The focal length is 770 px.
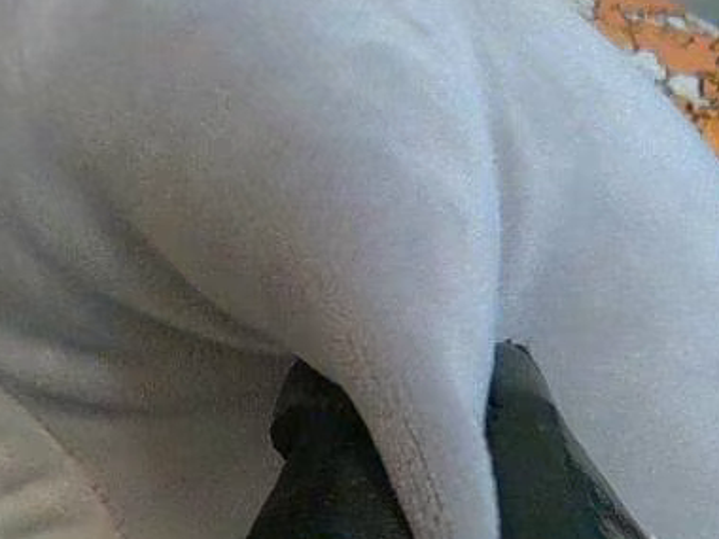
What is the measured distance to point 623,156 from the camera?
0.13 meters

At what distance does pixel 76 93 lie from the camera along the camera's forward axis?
10.8 centimetres

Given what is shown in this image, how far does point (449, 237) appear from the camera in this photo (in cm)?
7.2

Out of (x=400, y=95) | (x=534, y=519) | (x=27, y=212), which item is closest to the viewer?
(x=534, y=519)

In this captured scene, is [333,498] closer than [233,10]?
Yes

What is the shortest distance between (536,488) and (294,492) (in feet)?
0.07

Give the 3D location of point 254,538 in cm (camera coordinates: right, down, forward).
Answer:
(-0.9, 2.3, 6.4)

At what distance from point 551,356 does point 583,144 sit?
0.126 ft

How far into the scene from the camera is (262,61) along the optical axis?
0.287 ft

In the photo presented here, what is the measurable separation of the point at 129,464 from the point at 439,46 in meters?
0.08

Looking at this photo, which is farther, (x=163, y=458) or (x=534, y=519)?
(x=163, y=458)

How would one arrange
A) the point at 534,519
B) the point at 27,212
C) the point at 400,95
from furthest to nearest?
the point at 27,212
the point at 400,95
the point at 534,519

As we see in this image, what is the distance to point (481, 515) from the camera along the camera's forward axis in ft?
0.20

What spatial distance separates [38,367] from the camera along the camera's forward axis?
0.13 m

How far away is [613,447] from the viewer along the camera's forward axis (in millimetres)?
100

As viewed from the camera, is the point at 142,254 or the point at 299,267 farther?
the point at 142,254

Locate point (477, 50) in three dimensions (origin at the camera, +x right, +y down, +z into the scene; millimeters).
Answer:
(18, -33, 120)

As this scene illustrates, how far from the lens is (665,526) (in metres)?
0.09

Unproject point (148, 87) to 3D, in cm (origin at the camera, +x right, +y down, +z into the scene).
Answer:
(-2.6, -2.2, 9.6)

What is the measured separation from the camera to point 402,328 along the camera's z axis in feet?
0.22

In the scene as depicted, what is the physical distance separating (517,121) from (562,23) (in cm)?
3.9

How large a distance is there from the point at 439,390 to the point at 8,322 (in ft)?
0.30
